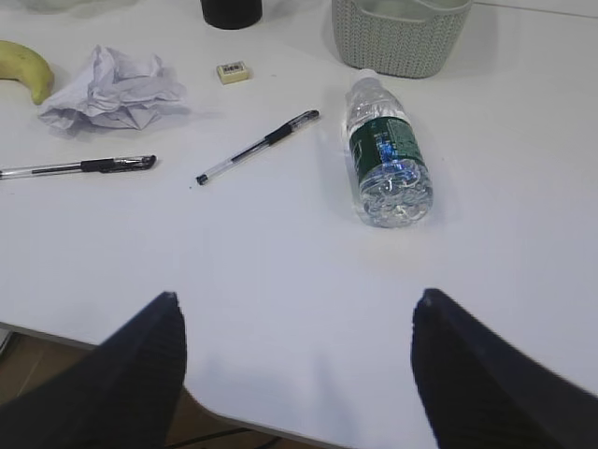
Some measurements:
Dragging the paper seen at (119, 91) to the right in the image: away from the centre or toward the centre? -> Toward the centre
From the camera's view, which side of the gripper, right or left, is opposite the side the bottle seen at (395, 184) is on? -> Left
